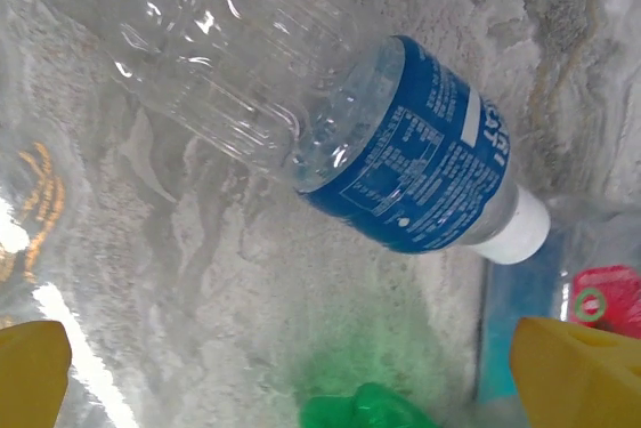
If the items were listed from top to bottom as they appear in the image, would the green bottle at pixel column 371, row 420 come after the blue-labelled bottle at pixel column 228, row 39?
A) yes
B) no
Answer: A
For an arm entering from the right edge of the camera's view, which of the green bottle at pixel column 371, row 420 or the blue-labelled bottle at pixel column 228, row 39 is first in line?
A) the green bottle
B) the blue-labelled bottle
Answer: A
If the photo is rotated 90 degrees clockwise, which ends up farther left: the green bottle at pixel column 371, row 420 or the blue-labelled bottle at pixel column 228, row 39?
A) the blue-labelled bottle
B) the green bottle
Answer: B
